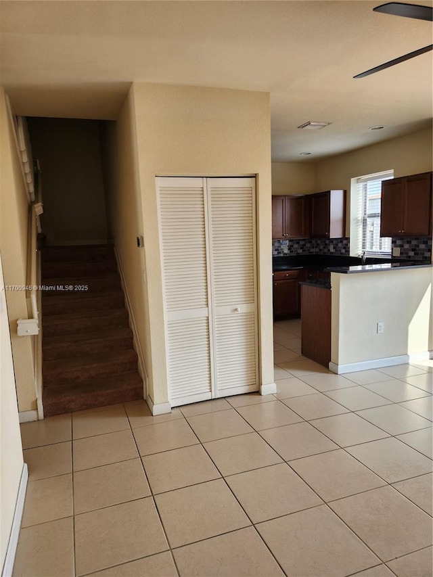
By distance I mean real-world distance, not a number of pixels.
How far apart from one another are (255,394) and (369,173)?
12.5ft

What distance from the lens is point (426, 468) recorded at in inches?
97.7

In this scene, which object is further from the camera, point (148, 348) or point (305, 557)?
point (148, 348)

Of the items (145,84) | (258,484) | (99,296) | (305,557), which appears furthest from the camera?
(99,296)

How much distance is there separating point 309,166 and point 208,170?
425cm

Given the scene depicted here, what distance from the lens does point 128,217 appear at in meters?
3.80

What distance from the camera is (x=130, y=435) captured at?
3.02 meters

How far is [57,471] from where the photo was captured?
8.53 feet

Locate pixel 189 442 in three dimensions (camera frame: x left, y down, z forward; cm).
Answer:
(20, 113, 291)

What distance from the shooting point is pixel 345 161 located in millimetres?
6191

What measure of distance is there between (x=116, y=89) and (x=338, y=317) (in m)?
2.91

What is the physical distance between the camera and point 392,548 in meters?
1.88

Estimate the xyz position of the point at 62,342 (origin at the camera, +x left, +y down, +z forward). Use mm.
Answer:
(1540, 542, 3951)

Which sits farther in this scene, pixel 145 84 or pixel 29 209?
pixel 29 209

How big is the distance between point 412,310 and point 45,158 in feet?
18.0

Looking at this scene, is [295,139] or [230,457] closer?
[230,457]

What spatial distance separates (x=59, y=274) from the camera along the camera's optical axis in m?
4.88

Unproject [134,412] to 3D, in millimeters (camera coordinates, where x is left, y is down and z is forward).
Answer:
(714, 1075, 3428)

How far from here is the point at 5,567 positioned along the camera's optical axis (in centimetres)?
175

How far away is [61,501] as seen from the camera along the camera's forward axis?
2.31 metres

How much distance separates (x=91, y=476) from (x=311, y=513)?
4.51 feet

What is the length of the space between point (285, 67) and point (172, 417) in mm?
2818

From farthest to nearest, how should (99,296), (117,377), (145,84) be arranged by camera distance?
(99,296)
(117,377)
(145,84)
